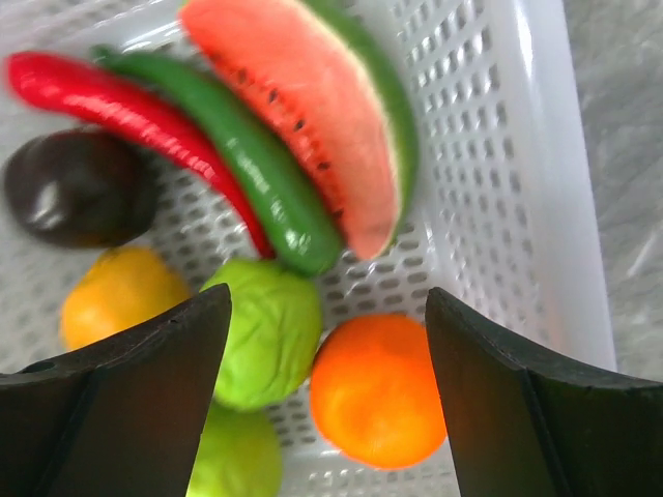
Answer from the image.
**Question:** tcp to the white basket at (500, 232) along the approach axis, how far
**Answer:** 0.015 metres

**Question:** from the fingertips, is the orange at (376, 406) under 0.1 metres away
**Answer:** yep

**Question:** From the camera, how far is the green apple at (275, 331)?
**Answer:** 0.179 metres

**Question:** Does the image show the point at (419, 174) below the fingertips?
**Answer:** nope

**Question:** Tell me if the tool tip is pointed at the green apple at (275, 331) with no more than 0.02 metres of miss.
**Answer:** nope

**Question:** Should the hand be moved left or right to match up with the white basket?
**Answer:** right

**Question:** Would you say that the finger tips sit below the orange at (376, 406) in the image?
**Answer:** nope

